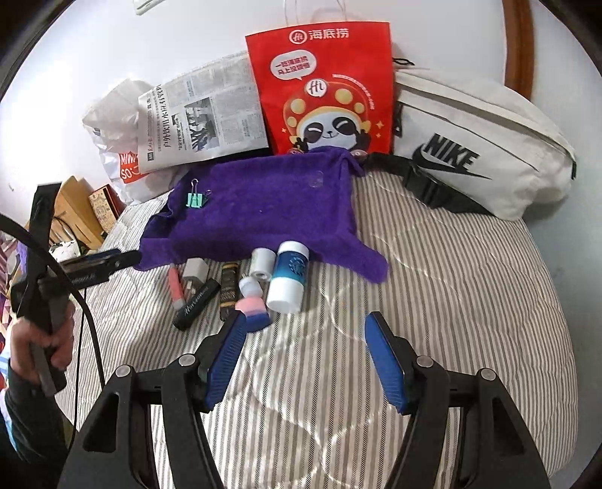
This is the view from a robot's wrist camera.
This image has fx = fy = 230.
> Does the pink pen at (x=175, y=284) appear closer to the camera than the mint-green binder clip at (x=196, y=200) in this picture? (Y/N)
Y.
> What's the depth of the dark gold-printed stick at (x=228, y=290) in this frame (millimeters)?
266 mm.
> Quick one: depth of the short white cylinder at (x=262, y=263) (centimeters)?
26.3 cm.
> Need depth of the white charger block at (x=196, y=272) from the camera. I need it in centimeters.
27.2 cm.
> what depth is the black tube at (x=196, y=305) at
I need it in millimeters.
259 mm.
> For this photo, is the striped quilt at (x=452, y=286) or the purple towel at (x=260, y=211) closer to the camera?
The striped quilt.
